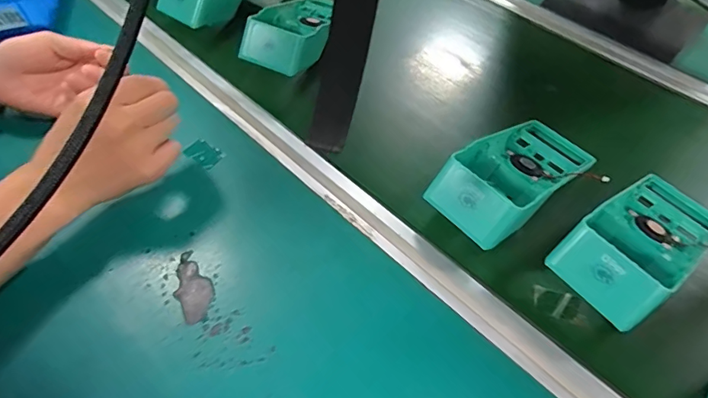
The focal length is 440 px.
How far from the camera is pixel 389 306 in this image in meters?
0.364

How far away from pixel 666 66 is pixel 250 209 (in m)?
0.585

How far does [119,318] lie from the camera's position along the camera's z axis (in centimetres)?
34.5

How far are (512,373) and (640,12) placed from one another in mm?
607

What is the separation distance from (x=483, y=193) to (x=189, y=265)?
0.257 m

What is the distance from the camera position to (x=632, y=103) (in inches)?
22.47

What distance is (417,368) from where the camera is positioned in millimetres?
336

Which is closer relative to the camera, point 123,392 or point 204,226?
point 123,392

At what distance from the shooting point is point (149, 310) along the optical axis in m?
0.349

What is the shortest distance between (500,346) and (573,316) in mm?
70

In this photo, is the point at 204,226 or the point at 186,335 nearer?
the point at 186,335

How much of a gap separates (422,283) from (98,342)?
0.258 metres

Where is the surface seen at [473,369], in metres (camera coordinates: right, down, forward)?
(0.091, 0.130, 0.338)

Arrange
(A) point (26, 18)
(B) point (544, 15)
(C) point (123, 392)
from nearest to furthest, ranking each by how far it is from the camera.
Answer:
(C) point (123, 392) < (A) point (26, 18) < (B) point (544, 15)

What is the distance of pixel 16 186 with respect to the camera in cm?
33.8

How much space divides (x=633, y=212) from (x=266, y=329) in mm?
346

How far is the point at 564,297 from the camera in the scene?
376mm

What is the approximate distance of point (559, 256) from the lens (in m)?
0.367

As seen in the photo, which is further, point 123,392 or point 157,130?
point 157,130

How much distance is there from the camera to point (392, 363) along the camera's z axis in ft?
1.106

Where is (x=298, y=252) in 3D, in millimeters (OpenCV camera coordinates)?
(-48, 46, 383)

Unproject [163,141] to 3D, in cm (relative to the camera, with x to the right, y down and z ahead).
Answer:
(-16.2, -4.9, 37.5)

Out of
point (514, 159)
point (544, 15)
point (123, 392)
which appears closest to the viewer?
point (123, 392)
